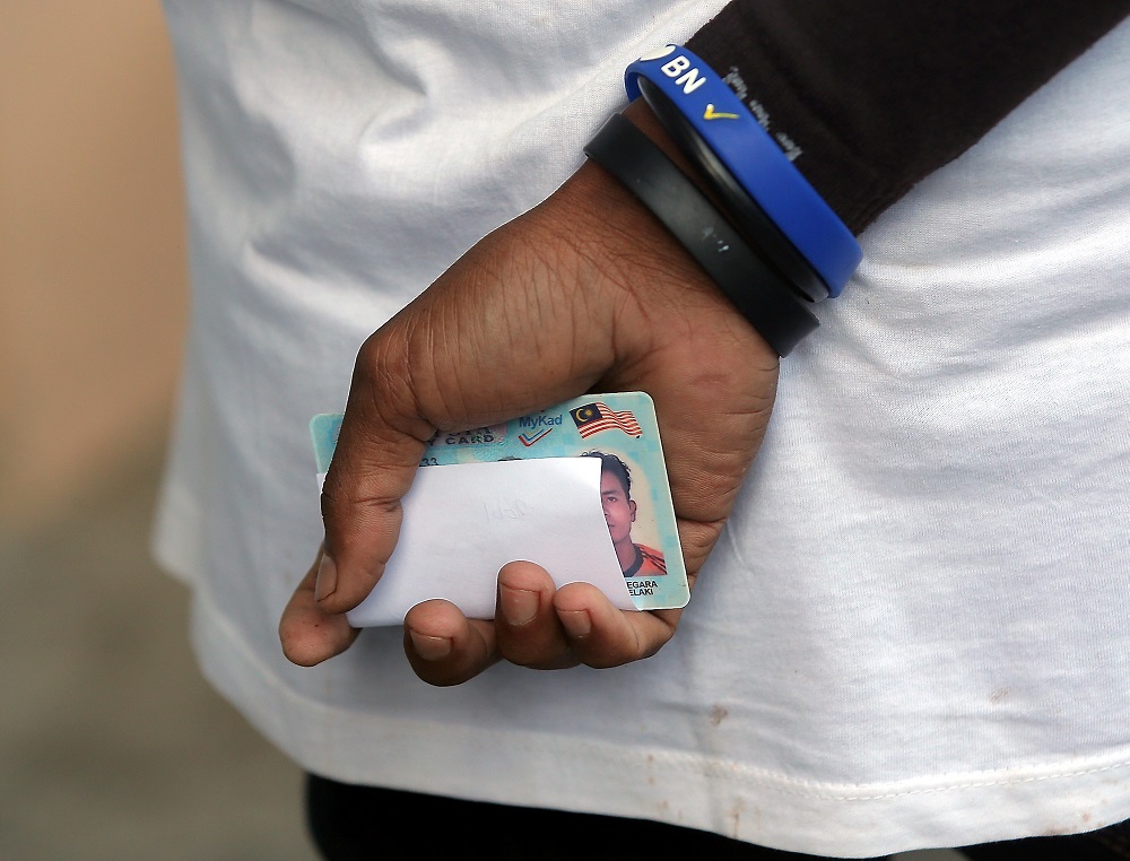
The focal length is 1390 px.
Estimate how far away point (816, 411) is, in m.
0.341
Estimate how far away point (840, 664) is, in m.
0.340
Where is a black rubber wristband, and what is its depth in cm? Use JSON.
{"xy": [702, 234], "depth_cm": 32.3}
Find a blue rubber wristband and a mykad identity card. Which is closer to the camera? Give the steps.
Blue rubber wristband: at (753, 161), depth ~ 31.3 cm
Mykad identity card: at (533, 511), depth ~ 35.1 cm
Depths: 31.3 < 35.1
Answer: blue rubber wristband
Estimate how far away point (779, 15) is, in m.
0.309
